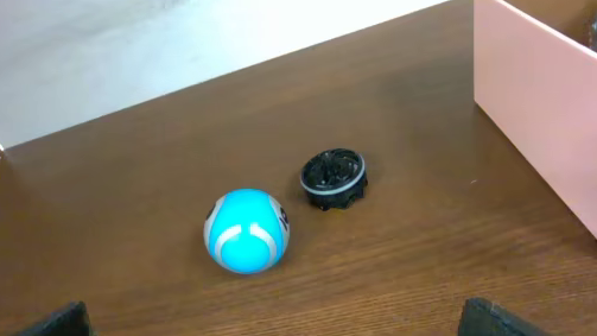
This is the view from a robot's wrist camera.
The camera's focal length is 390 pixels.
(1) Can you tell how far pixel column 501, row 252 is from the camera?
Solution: around 0.238 m
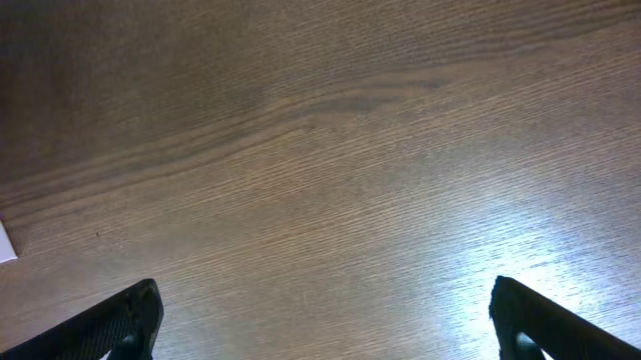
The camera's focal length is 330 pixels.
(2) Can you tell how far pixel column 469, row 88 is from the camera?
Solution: around 0.232 m
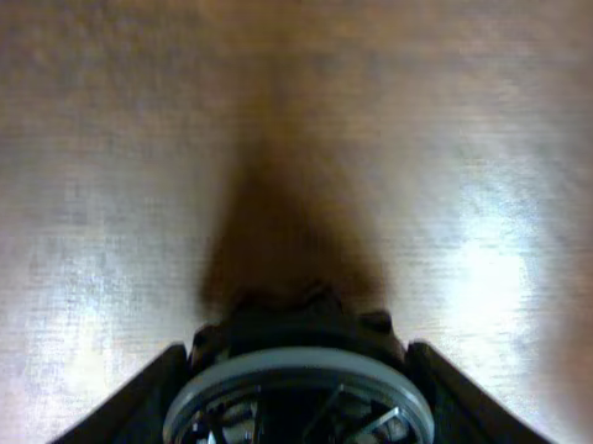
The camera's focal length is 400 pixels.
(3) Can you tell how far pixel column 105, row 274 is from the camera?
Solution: around 0.101 m
